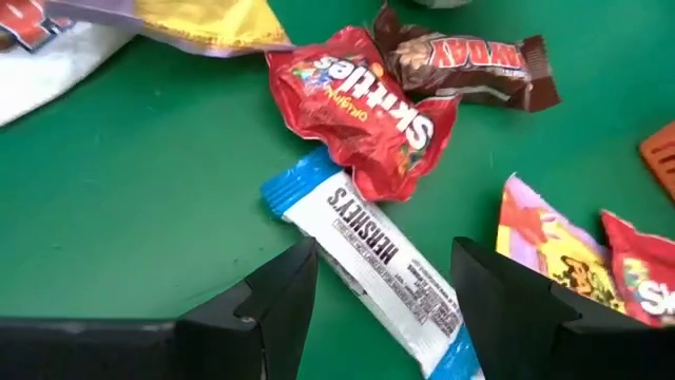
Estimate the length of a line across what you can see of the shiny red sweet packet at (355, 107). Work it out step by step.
Actual size ≈ 7.5 cm
Edges: (278, 52), (434, 164)
Apparent size = √((434 − 278)² + (164 − 52)²) = 192 px
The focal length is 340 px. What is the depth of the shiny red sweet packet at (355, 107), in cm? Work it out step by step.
Distance from the camera = focal length × actual size / apparent size = 340 × 7.5 / 192 = 13.3 cm
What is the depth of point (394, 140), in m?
0.12
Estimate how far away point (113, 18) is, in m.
0.10
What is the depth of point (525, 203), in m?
0.15
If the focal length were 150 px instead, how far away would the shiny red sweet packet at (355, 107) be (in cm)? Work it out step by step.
Distance from the camera = focal length × actual size / apparent size = 150 × 7.5 / 192 = 5.9 cm
